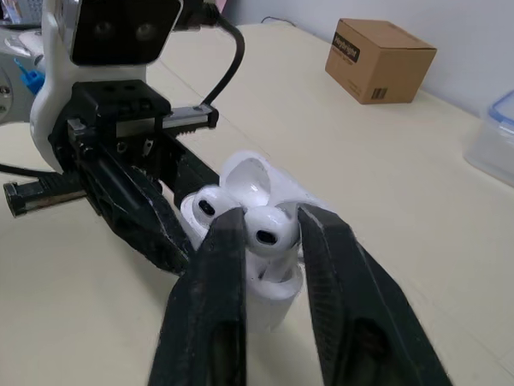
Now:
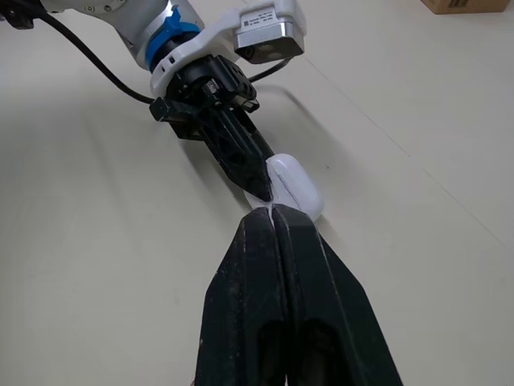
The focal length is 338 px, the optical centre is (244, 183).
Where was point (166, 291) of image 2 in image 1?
out of view
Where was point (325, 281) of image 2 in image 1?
on the gripper
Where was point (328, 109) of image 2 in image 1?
hidden
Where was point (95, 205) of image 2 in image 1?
[77, 340]
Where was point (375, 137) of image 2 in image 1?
hidden
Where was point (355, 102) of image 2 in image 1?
[316, 192]
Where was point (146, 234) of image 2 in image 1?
[142, 367]
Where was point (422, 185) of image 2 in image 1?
[390, 272]
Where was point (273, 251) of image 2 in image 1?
on the gripper
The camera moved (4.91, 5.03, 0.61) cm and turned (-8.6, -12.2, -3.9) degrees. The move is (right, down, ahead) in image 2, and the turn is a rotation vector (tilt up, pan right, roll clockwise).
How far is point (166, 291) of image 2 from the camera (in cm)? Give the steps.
Same point in image 1: out of view, so can't triangulate
Depth ≈ 23.3 cm
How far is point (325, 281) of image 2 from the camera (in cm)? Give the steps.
Same point in image 1: it moves with the camera, so can't triangulate
Depth ≈ 6.4 cm
